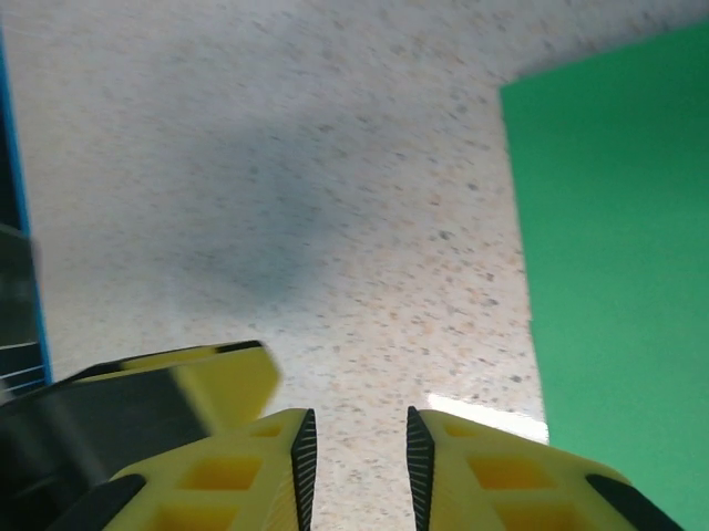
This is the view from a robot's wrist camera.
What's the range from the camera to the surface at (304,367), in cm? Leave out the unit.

27.7

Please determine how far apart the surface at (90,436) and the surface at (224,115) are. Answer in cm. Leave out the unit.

22.5

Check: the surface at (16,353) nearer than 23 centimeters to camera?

nope

